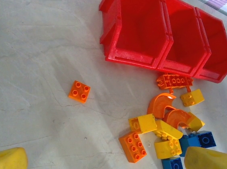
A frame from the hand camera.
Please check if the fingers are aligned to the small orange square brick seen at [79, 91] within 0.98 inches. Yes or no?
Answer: no
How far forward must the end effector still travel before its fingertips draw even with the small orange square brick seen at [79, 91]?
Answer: That'd be 0.183 meters.
